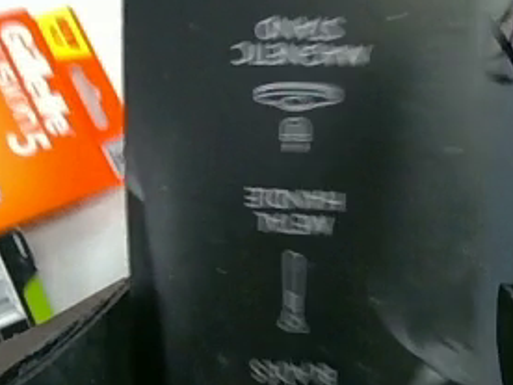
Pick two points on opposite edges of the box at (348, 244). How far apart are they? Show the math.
Physical span ≈ 5.0 cm
Endpoints: (131, 244), (482, 244)
Span in pixels = 482 − 131 = 351 px
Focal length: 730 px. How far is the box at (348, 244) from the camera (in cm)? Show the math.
Depth = focal length × physical span ÷ span in pixels = 730 × 5.0 ÷ 351 = 10.4 cm
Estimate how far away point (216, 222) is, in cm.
10.4
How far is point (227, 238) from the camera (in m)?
0.104
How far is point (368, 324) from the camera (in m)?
0.102
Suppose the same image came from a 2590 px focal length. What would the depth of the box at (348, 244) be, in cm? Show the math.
Depth = focal length × physical span ÷ span in pixels = 2590 × 5.0 ÷ 351 = 36.9 cm
